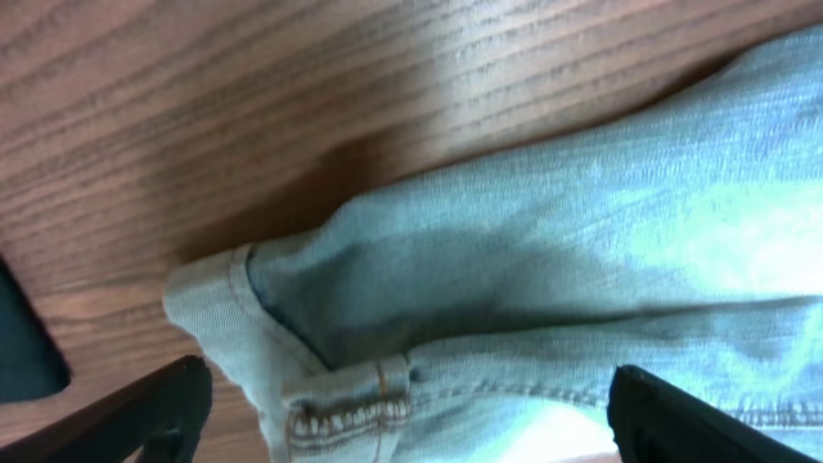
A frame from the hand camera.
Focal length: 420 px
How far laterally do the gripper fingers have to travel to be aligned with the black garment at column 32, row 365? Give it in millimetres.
144 millimetres to the left or so.
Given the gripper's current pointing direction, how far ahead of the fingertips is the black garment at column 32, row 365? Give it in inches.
It's 1.9 inches.
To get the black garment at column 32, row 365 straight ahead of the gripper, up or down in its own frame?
Go down.
